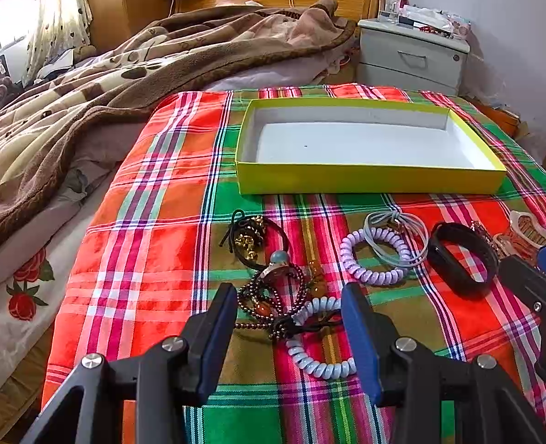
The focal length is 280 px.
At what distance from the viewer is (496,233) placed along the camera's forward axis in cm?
19.5

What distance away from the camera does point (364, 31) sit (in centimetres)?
79.4

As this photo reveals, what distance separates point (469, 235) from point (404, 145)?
0.505 ft

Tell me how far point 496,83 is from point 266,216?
1.403m

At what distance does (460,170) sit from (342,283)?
0.164 meters

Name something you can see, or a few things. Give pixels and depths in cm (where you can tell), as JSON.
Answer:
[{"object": "dark beaded bracelet", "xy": [274, 296]}, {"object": "yellow tray", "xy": [364, 179], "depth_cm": 23.7}, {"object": "lilac coil band", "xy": [373, 256]}, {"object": "plaid cloth", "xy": [145, 250], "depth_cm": 21.0}, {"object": "pale blue coil band", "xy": [319, 353]}]

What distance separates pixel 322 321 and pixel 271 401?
5.8 centimetres

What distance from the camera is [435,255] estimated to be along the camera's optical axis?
0.600 ft

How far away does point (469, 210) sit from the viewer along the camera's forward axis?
0.745 feet

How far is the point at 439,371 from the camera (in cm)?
6.2

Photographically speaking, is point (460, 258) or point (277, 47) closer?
point (460, 258)

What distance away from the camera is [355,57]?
0.900m

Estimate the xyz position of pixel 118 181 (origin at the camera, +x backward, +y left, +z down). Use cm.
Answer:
(-28.1, 17.3, -4.4)

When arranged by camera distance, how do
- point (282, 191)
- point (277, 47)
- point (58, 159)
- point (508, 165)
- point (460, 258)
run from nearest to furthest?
point (460, 258)
point (282, 191)
point (508, 165)
point (58, 159)
point (277, 47)

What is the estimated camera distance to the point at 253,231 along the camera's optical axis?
21.2 cm

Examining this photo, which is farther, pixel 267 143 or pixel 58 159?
pixel 58 159

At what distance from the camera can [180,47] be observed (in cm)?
89.5

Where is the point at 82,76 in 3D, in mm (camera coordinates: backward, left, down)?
(-842, 782, -578)
